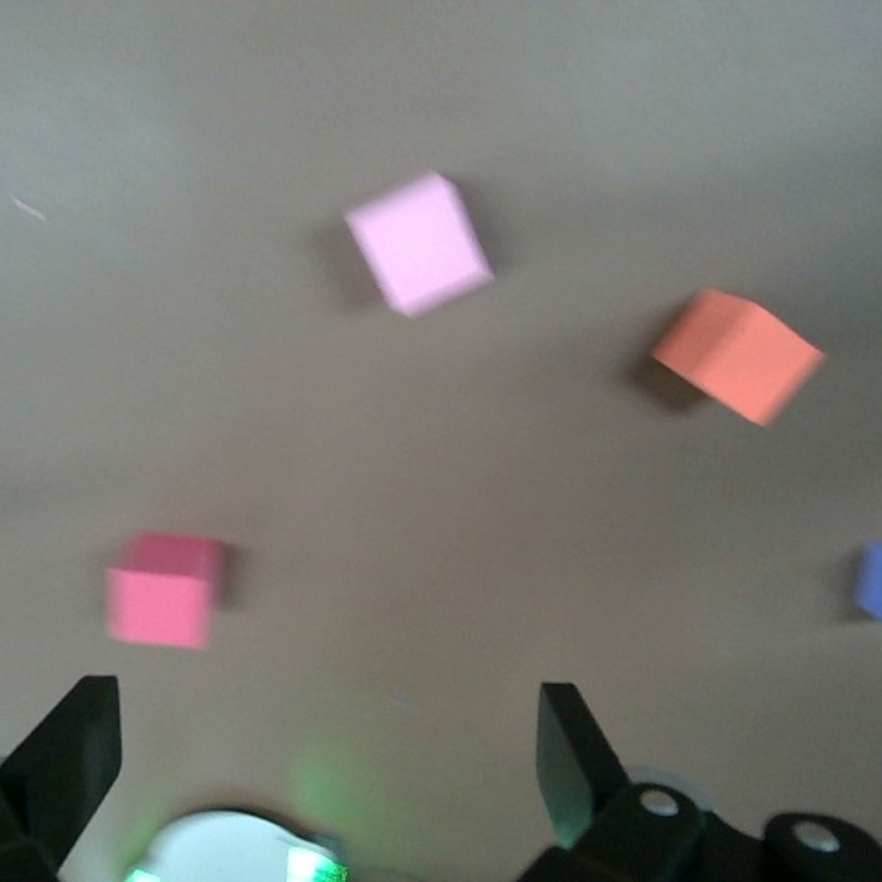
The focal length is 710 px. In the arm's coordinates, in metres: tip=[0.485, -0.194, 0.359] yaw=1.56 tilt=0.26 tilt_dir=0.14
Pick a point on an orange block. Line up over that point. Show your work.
Orange block: at (730, 348)
Spot straight below the gripper: (337, 363)
Gap right in the image ~ 0.251 m
Gap up in the image ~ 0.017 m
Image right, in the arm's axes = (cos(yaw), sin(yaw)) = (cos(1.56), sin(1.56)) = (0.011, 1.000)
Image up, in the arm's axes = (-sin(yaw), cos(yaw)) = (-1.000, 0.011)
Move = gap right * image right + gap up * image up = 0.251 * (0.011, 1.000) + 0.017 * (-1.000, 0.011) = (-0.014, 0.251) m
Target = tip + move = (0.485, -0.194) + (-0.014, 0.251) = (0.471, 0.057) m
Length of the move = sqrt((-0.014)**2 + 0.251**2) = 0.251 m
Lined up before the move (within 0.02 m)? 0.251 >= 0.02, so no
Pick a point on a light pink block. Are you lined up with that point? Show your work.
Light pink block: at (416, 237)
Spot straight below the gripper: (337, 363)
Gap right in the image ~ 0.050 m
Gap up in the image ~ 0.089 m
Image right, in the arm's axes = (cos(yaw), sin(yaw)) = (cos(1.56), sin(1.56)) = (0.011, 1.000)
Image up, in the arm's axes = (-sin(yaw), cos(yaw)) = (-1.000, 0.011)
Move = gap right * image right + gap up * image up = 0.050 * (0.011, 1.000) + 0.089 * (-1.000, 0.011) = (-0.088, 0.051) m
Target = tip + move = (0.485, -0.194) + (-0.088, 0.051) = (0.397, -0.143) m
Length of the move = sqrt((-0.088)**2 + 0.051**2) = 0.102 m
Lined up (within 0.02 m)? 0.102 >= 0.02, so no
